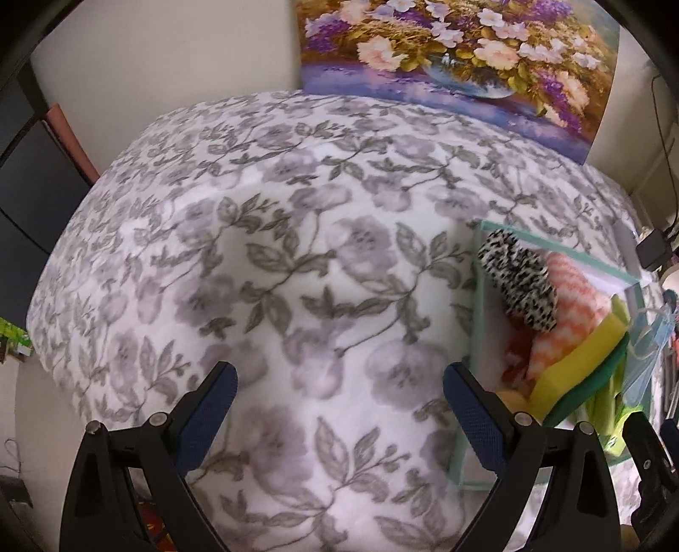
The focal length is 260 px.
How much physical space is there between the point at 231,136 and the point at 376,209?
1.011ft

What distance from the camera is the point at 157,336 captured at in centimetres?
22.4

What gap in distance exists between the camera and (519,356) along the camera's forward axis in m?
0.172

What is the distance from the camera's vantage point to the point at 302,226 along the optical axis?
0.265 meters

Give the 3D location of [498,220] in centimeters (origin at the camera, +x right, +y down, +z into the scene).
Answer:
(18.5, -8.3, 25.3)

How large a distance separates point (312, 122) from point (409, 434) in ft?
1.426

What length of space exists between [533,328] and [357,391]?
15.4cm

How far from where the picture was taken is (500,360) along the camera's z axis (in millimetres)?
190

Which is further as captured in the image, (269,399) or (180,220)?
(180,220)

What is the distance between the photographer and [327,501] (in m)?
0.157

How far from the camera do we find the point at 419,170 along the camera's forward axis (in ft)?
0.953

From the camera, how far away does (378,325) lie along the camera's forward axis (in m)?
0.216

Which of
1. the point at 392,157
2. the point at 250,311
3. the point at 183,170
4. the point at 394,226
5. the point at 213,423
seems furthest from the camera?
the point at 183,170

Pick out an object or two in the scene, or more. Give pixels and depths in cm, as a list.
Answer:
- teal-edged tray [479,297]: 19.1 cm
- counter [263,263]: 24.9 cm
- spotted scrunchie [518,278]: 17.7 cm

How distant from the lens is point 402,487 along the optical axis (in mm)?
157

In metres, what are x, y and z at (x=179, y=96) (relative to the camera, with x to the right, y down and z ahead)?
(-0.449, -0.551, 0.475)

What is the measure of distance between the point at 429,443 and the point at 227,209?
32.2 cm

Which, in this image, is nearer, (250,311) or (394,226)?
(250,311)
